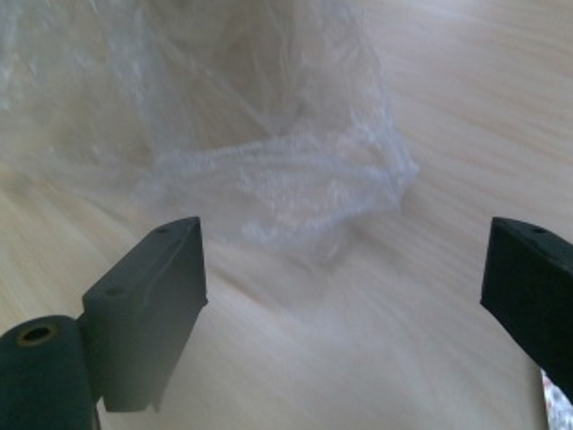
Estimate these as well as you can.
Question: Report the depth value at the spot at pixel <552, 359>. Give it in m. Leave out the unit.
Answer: 0.075

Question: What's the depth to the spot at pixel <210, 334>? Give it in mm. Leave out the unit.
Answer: 193

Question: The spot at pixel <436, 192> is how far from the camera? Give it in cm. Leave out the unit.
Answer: 22.3

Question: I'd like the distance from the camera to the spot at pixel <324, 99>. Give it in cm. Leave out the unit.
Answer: 25.3

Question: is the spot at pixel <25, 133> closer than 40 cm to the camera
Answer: Yep

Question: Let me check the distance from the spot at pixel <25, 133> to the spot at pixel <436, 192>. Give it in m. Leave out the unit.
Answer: 0.244

